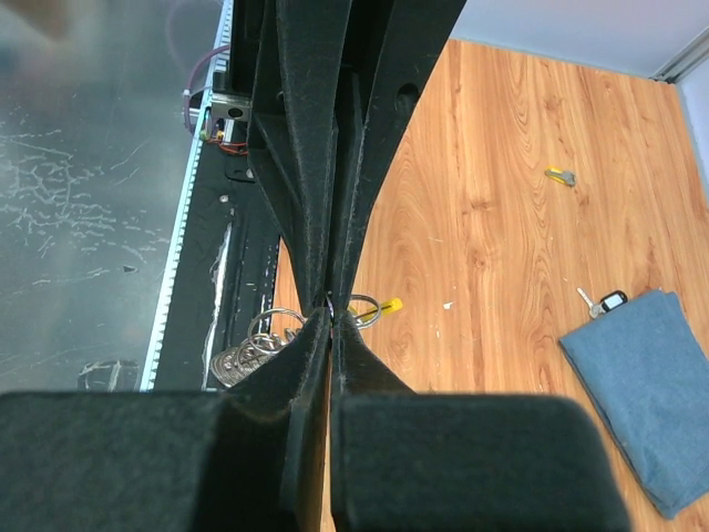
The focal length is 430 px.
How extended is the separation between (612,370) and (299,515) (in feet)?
2.036

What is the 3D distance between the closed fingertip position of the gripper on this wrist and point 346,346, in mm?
43

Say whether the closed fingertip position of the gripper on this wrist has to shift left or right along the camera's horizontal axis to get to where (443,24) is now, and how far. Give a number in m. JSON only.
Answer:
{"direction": "right", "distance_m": 0.034}

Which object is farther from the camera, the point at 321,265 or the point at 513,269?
the point at 513,269

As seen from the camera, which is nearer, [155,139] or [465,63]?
[155,139]

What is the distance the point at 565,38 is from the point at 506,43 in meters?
0.105

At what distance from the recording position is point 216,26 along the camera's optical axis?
65.3cm

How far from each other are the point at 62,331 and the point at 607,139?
0.856 m

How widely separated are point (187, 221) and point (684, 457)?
0.693 m

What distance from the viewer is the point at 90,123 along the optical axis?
1.827 feet

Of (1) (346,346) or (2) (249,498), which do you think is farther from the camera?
(1) (346,346)

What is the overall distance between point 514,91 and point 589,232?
271 mm

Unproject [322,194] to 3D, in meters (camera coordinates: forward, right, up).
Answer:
(0.140, -0.009, 0.022)

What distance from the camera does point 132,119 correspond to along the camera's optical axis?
1.874 ft

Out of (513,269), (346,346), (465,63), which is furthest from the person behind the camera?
(465,63)

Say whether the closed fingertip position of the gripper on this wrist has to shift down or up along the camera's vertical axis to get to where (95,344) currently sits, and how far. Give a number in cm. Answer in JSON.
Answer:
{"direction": "down", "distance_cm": 6.9}

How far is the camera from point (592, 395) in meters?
0.558

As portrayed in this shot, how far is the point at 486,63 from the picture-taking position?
0.741 meters

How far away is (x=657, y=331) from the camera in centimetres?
60.2

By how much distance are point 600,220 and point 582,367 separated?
250 millimetres

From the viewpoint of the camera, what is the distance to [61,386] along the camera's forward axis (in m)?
0.451

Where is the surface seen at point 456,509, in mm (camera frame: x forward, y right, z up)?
(28, 7, -16)

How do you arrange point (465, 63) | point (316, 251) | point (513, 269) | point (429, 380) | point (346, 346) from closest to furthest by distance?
point (346, 346) < point (316, 251) < point (429, 380) < point (513, 269) < point (465, 63)

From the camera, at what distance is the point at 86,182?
530mm

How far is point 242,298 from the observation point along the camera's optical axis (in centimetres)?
52.1

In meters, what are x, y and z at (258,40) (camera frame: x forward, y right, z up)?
(0.156, -0.034, 0.081)

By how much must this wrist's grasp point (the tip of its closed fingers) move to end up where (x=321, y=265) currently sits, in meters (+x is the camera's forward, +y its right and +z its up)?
(0.000, -0.004, 0.019)
